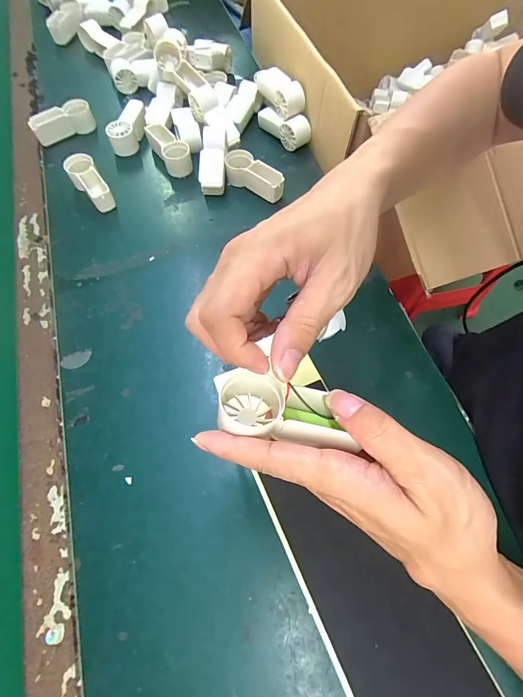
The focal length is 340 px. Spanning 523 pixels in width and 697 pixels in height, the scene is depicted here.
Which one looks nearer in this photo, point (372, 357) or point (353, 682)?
point (353, 682)

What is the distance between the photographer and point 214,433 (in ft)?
0.674

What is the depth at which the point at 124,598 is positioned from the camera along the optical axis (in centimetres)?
29.1

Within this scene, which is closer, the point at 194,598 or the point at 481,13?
the point at 194,598

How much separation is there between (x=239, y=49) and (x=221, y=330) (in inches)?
31.31

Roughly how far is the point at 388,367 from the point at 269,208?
27.6cm

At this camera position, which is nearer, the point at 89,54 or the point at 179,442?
the point at 179,442

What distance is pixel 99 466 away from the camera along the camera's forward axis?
335mm

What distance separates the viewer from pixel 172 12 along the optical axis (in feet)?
2.651

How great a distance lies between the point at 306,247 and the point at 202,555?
28.0cm

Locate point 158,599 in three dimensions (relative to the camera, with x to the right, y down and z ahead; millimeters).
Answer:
(-87, 213, 290)

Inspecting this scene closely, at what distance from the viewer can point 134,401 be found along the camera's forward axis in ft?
1.188

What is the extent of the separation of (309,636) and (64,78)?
0.915m

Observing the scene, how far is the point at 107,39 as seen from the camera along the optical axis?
2.149 feet

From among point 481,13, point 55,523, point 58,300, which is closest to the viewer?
point 55,523

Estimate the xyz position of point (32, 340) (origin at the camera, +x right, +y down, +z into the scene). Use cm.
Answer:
(-26.1, -0.9, 39.0)

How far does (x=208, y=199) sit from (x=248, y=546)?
1.432 ft

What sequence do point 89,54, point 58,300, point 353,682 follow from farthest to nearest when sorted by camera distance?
point 89,54 > point 58,300 > point 353,682

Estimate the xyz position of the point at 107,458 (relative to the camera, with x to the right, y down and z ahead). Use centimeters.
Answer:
(-15.2, 10.9, 33.8)

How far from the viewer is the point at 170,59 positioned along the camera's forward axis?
1.777ft

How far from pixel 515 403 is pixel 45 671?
0.452 metres

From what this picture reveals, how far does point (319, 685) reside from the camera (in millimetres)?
269

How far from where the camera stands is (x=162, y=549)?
0.307 meters
